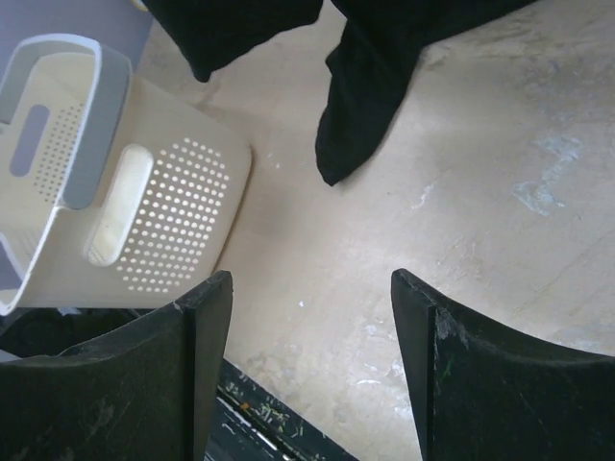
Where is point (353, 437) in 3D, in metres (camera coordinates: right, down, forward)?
(0.034, 0.173, 0.321)

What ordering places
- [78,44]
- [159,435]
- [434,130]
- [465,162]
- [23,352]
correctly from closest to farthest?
[159,435]
[465,162]
[434,130]
[78,44]
[23,352]

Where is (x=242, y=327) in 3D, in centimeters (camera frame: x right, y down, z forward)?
(-8.0, 10.3, 42.6)

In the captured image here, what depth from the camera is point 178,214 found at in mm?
399

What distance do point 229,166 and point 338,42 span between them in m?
0.188

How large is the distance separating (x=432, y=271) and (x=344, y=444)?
168 mm

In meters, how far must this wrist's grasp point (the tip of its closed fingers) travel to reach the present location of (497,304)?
0.187

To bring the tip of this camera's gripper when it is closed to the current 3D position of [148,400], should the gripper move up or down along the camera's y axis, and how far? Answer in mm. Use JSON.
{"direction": "down", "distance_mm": 17}

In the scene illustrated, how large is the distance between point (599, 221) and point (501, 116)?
108 millimetres

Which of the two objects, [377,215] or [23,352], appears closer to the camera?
[377,215]

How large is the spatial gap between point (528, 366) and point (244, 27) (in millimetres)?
212

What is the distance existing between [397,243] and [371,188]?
6.1 centimetres

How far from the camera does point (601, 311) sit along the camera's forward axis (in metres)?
0.237

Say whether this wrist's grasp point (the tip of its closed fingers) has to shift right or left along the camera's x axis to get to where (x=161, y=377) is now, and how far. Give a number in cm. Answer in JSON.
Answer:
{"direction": "left", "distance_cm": 3.1}

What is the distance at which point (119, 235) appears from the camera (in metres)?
0.366

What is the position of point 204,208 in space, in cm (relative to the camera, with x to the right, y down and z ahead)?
(-12.3, -3.0, 42.3)

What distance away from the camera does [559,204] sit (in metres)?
0.263

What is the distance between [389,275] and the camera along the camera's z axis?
331mm

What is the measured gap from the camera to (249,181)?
469mm

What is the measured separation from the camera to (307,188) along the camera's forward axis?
1.342ft

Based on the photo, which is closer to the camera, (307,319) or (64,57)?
(307,319)

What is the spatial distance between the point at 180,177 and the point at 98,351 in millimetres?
342

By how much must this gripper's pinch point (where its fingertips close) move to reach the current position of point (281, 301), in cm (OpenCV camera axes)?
(-3.4, 5.3, 25.0)

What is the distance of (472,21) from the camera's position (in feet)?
1.072

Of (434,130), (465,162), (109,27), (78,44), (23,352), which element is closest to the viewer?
(465,162)

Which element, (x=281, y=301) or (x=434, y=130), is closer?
(x=434, y=130)

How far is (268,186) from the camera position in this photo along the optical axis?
0.446 meters
